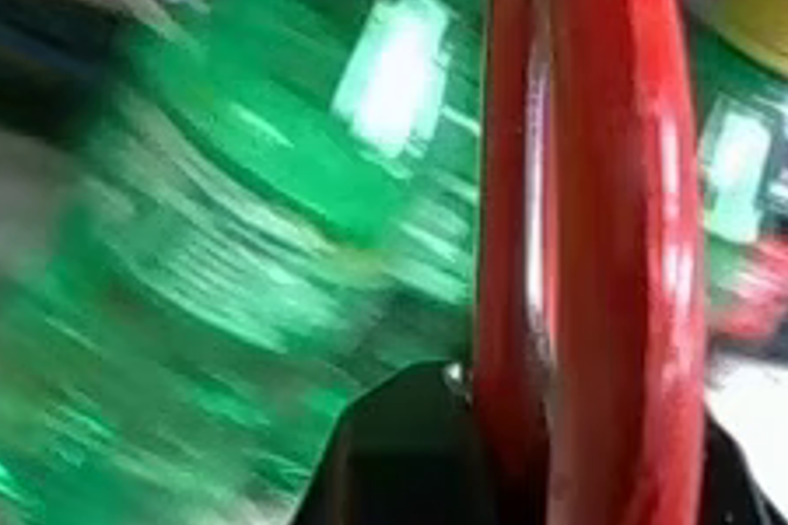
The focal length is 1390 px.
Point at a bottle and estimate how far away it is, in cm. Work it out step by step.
Position in the image: (278, 173)
Endpoints: (128, 77), (386, 318)
Apparent size = √((386 − 128)² + (318 − 77)²) = 353 px
Actual size ≈ 6.5 cm
Distance = focal length × actual size / apparent size = 1390 × 6.5 / 353 = 25.6 cm
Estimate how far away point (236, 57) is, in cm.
23.9
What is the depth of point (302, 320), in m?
0.25
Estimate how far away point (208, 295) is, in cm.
25.3
